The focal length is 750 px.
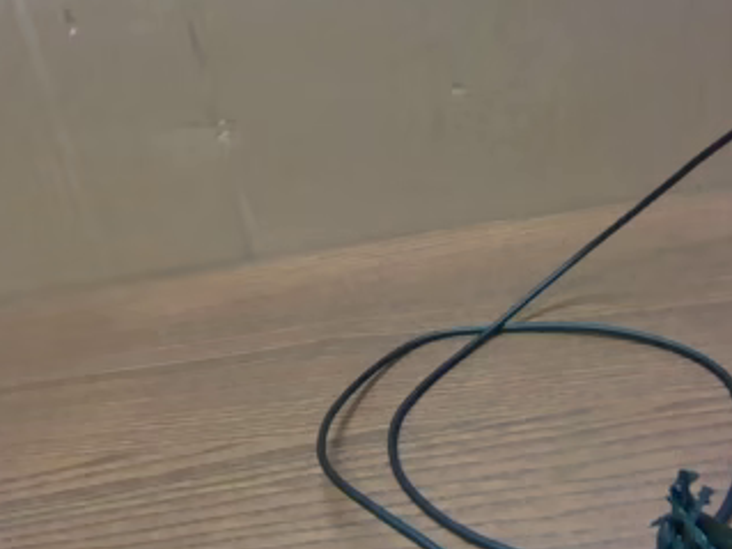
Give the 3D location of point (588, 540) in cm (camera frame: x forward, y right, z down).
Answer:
(32.1, 9.2, 11.2)

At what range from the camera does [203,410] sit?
1.507ft

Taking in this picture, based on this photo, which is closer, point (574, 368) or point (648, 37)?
point (574, 368)

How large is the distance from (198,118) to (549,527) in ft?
1.391

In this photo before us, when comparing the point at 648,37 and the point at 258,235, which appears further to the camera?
the point at 258,235

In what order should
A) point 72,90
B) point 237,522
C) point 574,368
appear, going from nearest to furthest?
point 237,522 → point 574,368 → point 72,90

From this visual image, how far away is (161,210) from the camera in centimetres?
64.1

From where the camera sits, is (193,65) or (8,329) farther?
(8,329)

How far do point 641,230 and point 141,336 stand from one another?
1.252ft

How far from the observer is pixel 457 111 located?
0.592 metres

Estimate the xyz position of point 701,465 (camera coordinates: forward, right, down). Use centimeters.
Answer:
(34.9, 15.0, 8.6)

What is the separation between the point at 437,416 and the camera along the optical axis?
412 mm

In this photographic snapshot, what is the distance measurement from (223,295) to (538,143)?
27.8 cm

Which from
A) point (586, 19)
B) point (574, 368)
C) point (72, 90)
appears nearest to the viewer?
point (574, 368)

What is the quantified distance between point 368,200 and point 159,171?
0.593ft

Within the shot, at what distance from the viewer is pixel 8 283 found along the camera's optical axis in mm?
683

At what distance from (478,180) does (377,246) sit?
0.098 metres

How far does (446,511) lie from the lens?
35.0 centimetres

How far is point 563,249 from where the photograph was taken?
559mm

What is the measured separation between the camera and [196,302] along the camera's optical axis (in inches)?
23.60

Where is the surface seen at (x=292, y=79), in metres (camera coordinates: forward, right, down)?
(0.588, -0.059, -0.155)

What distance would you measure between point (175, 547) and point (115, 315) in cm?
29.2

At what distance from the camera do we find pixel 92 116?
609 millimetres
